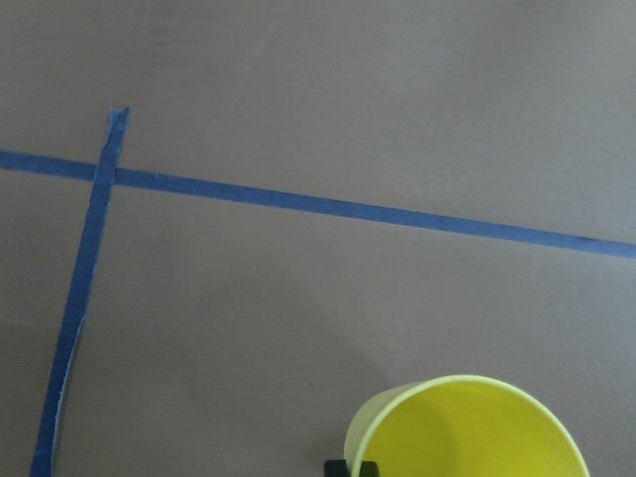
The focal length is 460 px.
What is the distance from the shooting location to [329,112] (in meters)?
0.288

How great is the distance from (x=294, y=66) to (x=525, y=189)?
6.67 inches

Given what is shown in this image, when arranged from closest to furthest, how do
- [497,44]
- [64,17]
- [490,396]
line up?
1. [490,396]
2. [64,17]
3. [497,44]

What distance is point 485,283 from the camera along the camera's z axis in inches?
10.98

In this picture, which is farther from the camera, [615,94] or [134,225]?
[615,94]

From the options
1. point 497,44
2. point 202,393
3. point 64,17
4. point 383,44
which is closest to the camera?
point 202,393

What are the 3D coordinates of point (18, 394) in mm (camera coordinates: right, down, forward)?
(-138, 70, 211)

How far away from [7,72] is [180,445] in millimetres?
218

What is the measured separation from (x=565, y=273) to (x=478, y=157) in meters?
0.092

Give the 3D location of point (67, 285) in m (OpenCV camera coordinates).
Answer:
(-0.124, 0.022, 0.228)

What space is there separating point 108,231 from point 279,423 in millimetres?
132

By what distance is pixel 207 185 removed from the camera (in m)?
0.258

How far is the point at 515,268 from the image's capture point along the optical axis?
0.286 m

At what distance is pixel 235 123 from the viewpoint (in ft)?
0.893

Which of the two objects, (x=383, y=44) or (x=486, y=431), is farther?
(x=383, y=44)

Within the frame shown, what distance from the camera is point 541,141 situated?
31.7 centimetres

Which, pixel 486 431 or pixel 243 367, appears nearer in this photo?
pixel 486 431

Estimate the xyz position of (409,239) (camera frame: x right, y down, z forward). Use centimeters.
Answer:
(5.5, -0.1, 27.6)

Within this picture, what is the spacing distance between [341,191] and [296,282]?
62 millimetres

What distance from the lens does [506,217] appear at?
29.5 centimetres

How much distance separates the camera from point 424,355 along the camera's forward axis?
25.9cm

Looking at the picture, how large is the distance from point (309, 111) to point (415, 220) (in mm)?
93

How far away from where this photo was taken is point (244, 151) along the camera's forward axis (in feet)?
0.882
